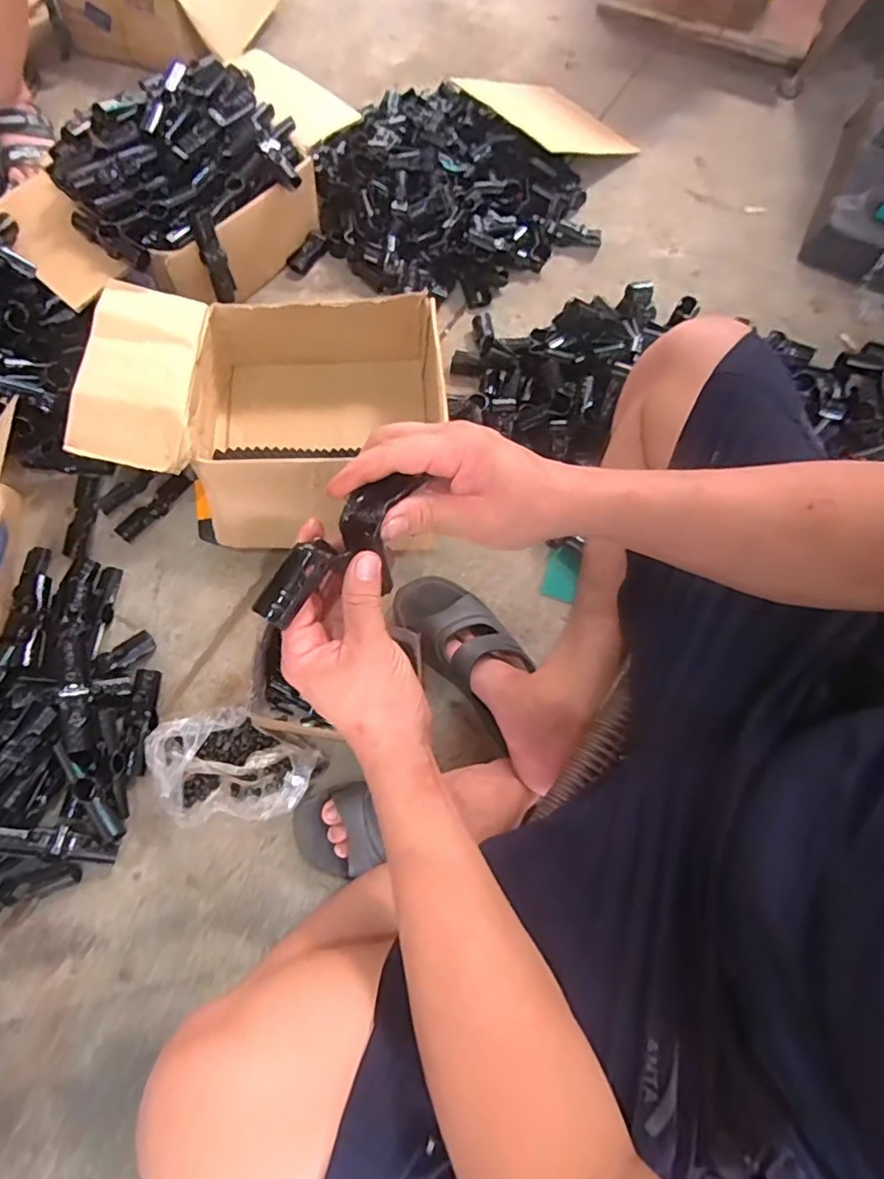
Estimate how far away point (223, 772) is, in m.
0.673
